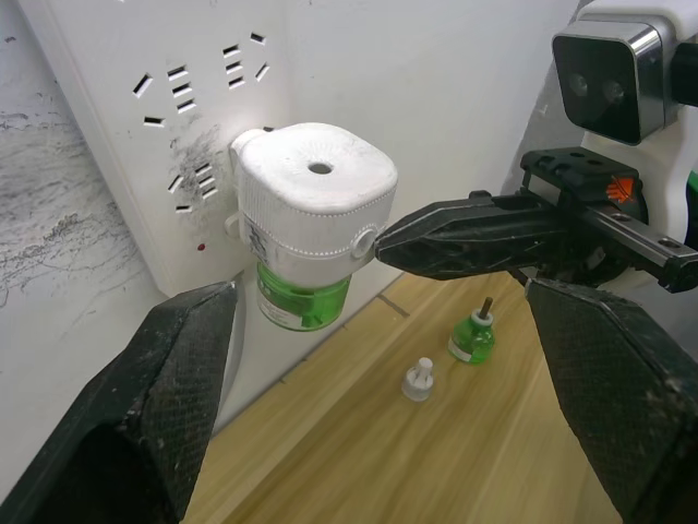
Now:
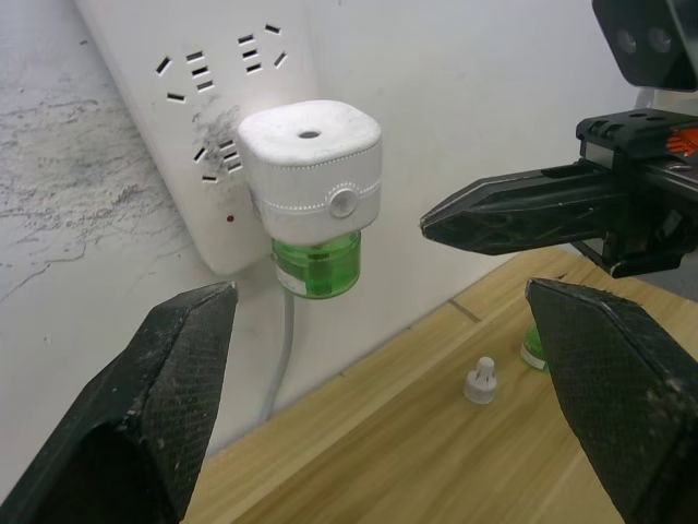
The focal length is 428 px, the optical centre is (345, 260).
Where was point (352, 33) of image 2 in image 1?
[324, 36]
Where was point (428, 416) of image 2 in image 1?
[371, 418]
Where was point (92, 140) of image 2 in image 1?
[20, 162]
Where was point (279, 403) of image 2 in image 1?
[220, 420]
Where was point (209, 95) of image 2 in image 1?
[190, 115]
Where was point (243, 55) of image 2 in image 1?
[227, 67]
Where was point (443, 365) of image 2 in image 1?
[380, 364]
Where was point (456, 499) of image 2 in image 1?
[405, 498]
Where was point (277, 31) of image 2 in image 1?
[261, 39]
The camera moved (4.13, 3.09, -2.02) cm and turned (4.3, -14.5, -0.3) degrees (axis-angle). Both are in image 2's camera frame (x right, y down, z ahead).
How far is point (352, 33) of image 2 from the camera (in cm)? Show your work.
Same point in image 1: (324, 36)
Lens distortion: small
With the camera's turn undone = (324, 36) rotated by (-4.3, 14.5, 0.3) degrees = (433, 72)
Parallax in x = 433 − 352 = 81 px
Pixels from centre = 433 − 345 = 88 px
Depth = (focal length × move right − pixels from centre × move ahead) / parallax = (428 × 4.13 − 88 × (-2.02)) / 81 = (1767.64 − (-177.76)) / 81 = 1945.4 / 81 = 24.0 cm
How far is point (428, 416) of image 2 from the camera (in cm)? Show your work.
Same point in image 1: (371, 418)
Lens distortion: small
With the camera's turn undone = (371, 418) rotated by (-4.3, 14.5, 0.3) degrees = (486, 465)
Parallax in x = 486 − 428 = 58 px
Pixels from centre = 486 − 345 = 141 px
Depth = (focal length × move right − pixels from centre × move ahead) / parallax = (428 × 4.13 − 141 × (-2.02)) / 58 = (1767.64 − (-284.82)) / 58 = 2052.46 / 58 = 35.4 cm
